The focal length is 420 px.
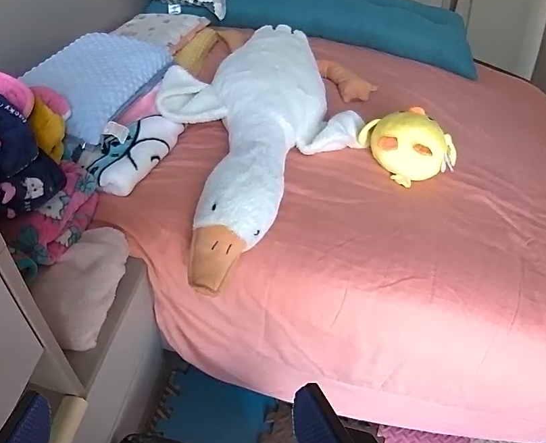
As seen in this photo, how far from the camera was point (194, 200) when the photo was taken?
2.491 feet

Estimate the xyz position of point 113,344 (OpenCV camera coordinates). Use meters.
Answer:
(-0.253, 0.197, 0.611)

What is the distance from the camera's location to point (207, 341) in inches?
31.75

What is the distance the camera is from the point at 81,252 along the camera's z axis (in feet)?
2.062

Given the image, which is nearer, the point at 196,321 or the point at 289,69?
the point at 196,321

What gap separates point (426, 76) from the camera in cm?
146.5

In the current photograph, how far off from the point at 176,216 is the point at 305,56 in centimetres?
57.9

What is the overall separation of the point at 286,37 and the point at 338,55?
481 millimetres

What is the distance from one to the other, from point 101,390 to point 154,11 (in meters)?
1.536

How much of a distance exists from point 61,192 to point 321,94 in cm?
63.7

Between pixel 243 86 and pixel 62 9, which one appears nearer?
pixel 243 86

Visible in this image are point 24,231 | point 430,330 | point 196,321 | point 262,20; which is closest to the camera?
point 24,231

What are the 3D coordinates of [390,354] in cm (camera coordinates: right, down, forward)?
(23.3, 24.0, 74.6)

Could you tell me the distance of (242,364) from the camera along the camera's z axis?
0.836 meters

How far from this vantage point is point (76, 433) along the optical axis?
477 mm

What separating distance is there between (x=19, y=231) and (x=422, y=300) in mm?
680

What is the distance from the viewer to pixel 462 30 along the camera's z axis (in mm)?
1653

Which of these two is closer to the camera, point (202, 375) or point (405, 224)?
point (405, 224)

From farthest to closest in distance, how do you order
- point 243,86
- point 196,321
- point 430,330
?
1. point 243,86
2. point 196,321
3. point 430,330

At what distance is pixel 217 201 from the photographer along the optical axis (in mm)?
666

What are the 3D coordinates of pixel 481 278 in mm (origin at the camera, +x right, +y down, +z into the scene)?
(415, 92, 739)

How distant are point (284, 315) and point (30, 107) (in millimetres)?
554

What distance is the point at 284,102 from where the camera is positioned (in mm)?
870
